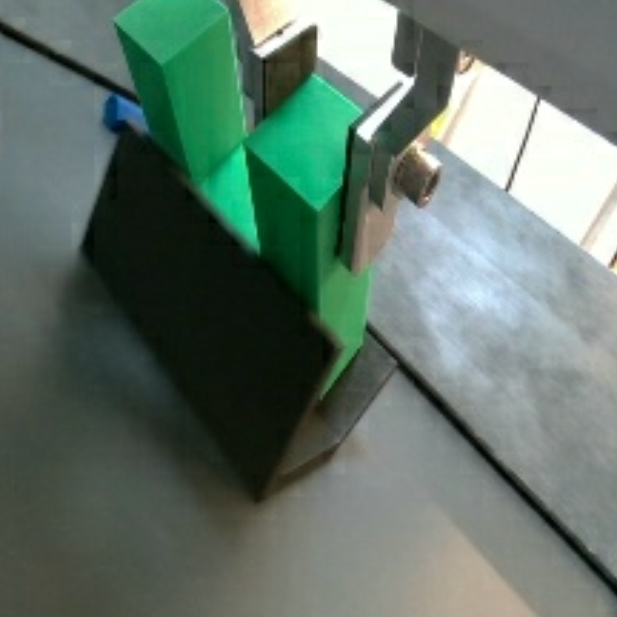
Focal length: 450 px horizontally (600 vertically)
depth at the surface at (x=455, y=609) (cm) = 17.3
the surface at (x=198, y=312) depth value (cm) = 16.1
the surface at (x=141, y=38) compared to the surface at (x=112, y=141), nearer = surface at (x=141, y=38)
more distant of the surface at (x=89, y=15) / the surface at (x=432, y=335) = surface at (x=89, y=15)
